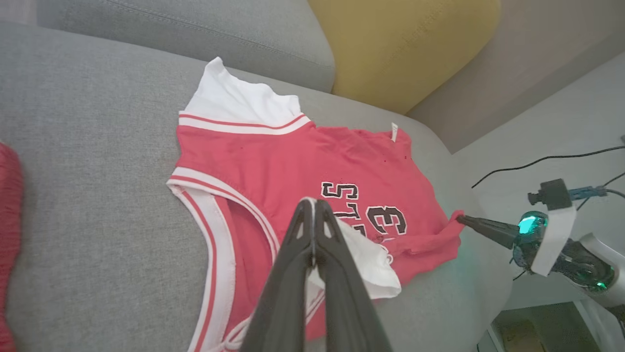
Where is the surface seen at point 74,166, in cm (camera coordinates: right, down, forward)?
(-17.5, -1.5, 16.7)

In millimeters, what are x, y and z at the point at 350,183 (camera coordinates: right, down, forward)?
(50, -4, 320)

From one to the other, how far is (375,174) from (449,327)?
0.243 metres

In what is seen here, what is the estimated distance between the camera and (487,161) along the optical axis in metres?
0.878

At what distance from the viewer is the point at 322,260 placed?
0.257ft

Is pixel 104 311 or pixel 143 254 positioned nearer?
pixel 104 311

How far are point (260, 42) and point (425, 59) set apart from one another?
407 millimetres

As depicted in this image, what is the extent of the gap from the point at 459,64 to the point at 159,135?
76.9cm

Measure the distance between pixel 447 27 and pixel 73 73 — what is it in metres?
0.659

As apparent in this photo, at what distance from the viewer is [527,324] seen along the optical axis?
770mm

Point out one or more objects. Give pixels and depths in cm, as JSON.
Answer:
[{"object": "yellow cushion", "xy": [405, 44], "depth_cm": 54.8}]

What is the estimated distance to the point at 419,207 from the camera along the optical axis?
0.393 m

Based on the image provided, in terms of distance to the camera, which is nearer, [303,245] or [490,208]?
[303,245]

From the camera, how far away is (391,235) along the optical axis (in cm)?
31.7

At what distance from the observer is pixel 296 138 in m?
0.299

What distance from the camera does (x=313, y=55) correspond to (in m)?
0.552

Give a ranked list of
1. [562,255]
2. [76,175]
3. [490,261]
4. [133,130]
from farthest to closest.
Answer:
[490,261] → [562,255] → [133,130] → [76,175]

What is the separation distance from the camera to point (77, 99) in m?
0.192
